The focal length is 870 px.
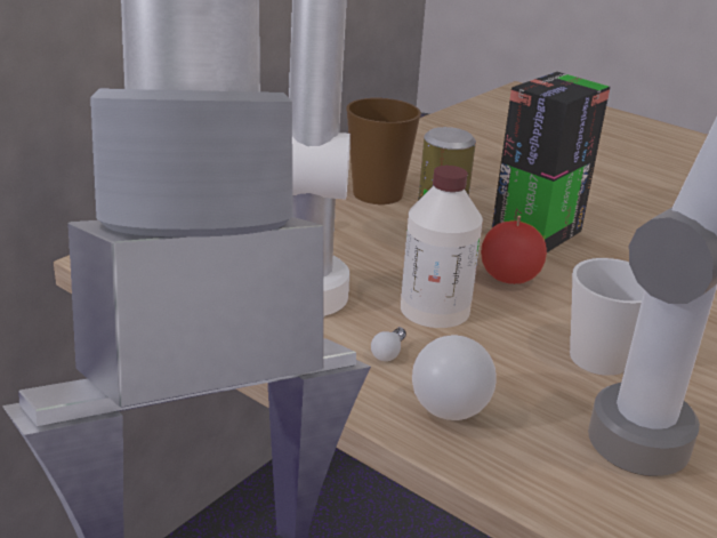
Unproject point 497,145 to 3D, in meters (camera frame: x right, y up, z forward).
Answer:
(0.198, 0.176, 1.236)

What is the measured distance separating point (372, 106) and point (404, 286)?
0.316 meters

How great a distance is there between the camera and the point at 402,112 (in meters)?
1.047

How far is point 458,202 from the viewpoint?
767 mm

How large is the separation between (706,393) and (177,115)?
61.0cm

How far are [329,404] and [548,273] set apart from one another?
2.015ft

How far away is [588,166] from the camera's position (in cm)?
95.3

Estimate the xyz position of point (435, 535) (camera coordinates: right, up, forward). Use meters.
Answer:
(0.140, -0.481, 1.570)

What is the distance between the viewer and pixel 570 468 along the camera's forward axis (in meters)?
0.650

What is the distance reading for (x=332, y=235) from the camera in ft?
2.633

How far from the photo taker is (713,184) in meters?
0.542

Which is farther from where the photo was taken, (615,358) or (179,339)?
(615,358)

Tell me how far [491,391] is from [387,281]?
237mm

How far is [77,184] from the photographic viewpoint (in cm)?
113.5

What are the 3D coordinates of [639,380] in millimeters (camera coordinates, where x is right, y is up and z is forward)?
(207, -82, 630)

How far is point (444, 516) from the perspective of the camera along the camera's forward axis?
1.610 meters

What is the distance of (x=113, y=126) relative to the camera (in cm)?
28.0

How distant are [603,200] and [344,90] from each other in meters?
0.571

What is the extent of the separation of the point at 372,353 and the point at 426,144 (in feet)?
0.779
